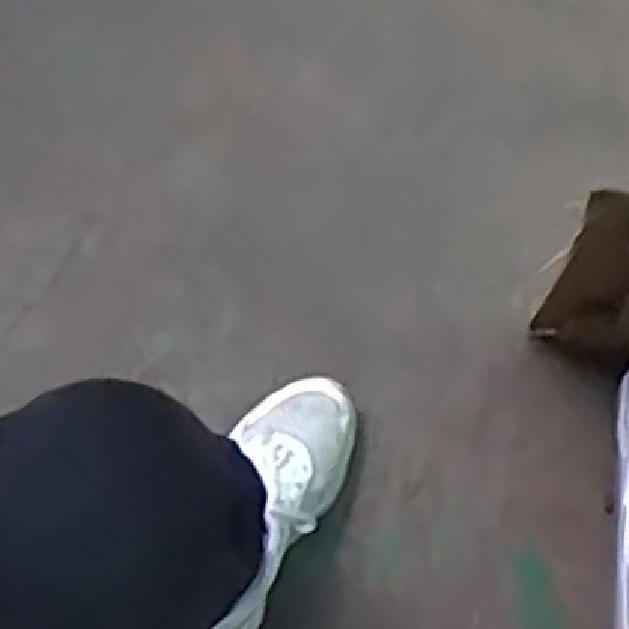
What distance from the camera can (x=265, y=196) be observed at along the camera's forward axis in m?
1.05

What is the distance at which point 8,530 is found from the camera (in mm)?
401

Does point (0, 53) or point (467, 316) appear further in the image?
point (0, 53)

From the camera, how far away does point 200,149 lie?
1065 mm

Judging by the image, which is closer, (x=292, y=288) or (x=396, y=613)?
(x=396, y=613)

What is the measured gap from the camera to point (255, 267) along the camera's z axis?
3.230ft

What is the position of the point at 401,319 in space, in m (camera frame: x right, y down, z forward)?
(0.080, 0.005, 0.943)

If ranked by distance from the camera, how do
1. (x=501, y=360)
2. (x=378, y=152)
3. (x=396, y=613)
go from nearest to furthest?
(x=396, y=613), (x=501, y=360), (x=378, y=152)

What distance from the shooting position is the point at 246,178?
1.06 m

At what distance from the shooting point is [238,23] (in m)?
1.14

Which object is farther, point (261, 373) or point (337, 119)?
point (337, 119)

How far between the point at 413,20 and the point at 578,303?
44.6 cm

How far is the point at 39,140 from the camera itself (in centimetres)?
102.8

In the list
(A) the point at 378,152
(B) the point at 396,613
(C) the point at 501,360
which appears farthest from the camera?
(A) the point at 378,152

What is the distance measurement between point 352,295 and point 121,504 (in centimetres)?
56.6

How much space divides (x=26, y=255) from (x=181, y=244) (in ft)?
0.46

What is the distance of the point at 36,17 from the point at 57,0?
3.4 centimetres

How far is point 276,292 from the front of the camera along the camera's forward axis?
970 millimetres

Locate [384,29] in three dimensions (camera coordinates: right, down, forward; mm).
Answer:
(75, -299, 1094)

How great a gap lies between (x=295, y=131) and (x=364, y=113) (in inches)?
2.91

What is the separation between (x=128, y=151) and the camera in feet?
3.43

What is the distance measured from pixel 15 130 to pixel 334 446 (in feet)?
1.51

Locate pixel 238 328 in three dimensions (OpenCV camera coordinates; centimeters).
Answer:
(-6.9, 1.3, 95.8)
